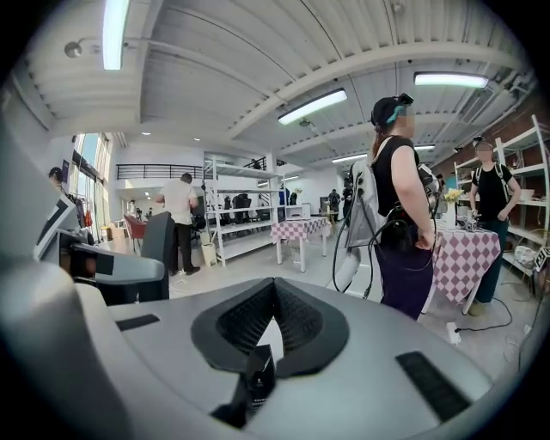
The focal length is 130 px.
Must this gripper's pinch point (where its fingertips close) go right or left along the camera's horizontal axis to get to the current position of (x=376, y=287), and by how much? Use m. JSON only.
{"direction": "right", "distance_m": 1.257}

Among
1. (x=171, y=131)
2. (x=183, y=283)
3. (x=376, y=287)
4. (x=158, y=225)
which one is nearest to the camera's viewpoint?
(x=158, y=225)

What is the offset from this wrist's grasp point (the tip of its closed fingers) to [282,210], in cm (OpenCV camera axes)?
(10.6, -18.5, 196.4)

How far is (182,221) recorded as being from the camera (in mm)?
1797

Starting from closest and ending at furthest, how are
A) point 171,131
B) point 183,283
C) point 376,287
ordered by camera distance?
point 376,287 < point 183,283 < point 171,131

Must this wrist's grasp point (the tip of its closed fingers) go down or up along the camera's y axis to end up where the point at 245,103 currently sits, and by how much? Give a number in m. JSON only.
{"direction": "up", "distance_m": 2.109}

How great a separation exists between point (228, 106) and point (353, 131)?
9.467ft

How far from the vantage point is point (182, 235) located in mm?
1830

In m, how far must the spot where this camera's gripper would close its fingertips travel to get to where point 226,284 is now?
1.912

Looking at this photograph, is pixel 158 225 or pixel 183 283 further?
pixel 183 283

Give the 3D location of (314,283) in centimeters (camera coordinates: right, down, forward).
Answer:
(51.7, 85.2, 159.8)

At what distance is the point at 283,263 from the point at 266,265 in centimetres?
29.3

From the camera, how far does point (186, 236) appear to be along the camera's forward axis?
6.152 feet

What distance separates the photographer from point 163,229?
0.496 ft

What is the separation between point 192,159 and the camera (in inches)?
280.76

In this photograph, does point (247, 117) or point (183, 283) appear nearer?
point (183, 283)

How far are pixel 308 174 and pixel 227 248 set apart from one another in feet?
15.289

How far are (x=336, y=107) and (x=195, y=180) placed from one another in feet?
27.695

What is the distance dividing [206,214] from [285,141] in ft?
9.805

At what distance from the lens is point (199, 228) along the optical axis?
302.7 cm

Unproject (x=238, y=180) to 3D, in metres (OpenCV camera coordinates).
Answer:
(-1.665, -1.700, 5.532)

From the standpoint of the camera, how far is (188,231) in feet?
6.248

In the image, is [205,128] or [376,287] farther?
[205,128]

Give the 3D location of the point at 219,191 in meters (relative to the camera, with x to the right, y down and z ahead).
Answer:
(-1.083, -0.538, 2.357)

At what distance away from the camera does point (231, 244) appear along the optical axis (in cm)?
287.4

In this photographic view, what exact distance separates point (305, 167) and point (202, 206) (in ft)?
13.373
